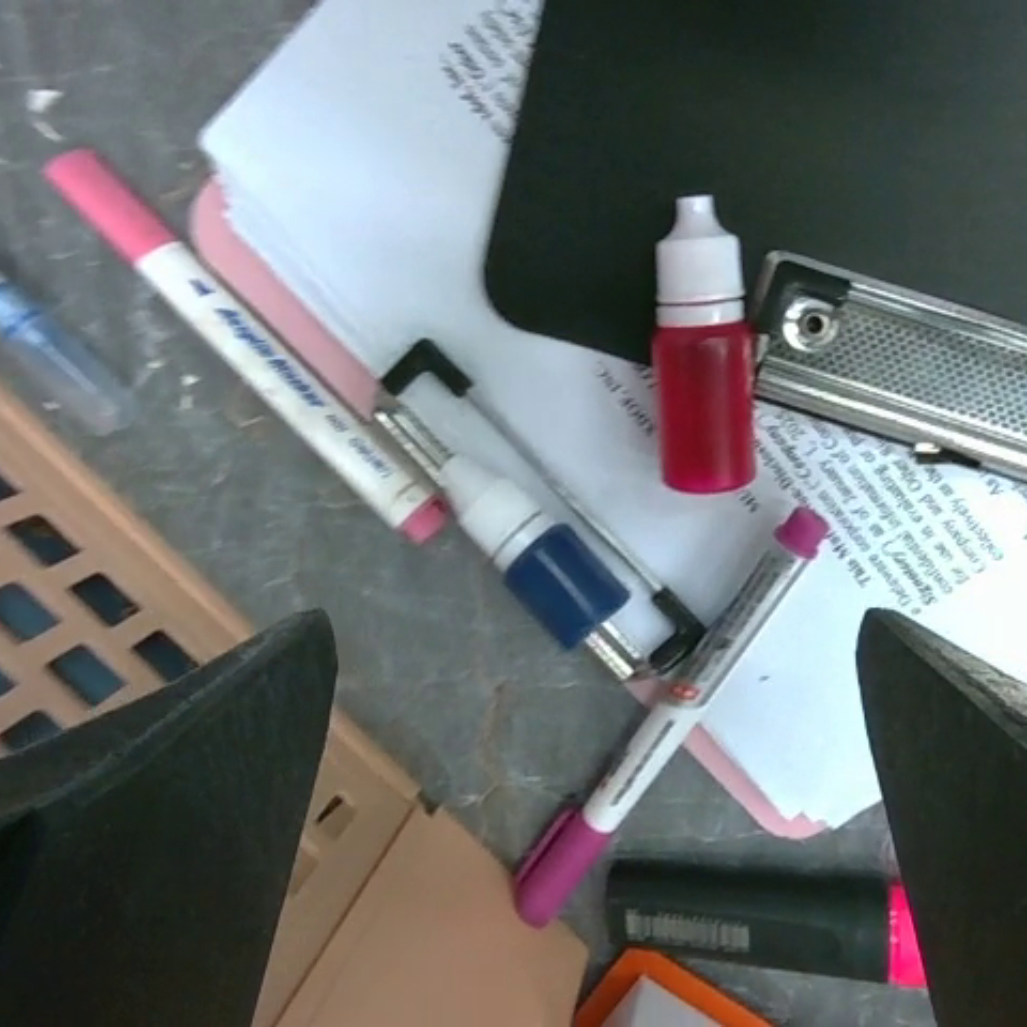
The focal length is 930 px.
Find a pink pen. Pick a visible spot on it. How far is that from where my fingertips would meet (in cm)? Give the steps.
Where the fingertips would meet: pixel (595, 632), depth ≈ 14.9 cm
Pink pen: pixel (324, 422), depth ≈ 22.1 cm
Ahead = object depth − fingertip depth = 22.1 − 14.9 = 7.2 cm
Right of the fingertips ≈ -6.6 cm
Down from the fingertips ≈ -4.1 cm
Total distance = √(ahead² + right² + down²) = √(7.2² + (-6.6)² + (-4.1)²) = 10.6 cm
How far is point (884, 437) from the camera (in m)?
0.201
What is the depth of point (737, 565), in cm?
21.6
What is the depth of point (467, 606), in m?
0.239
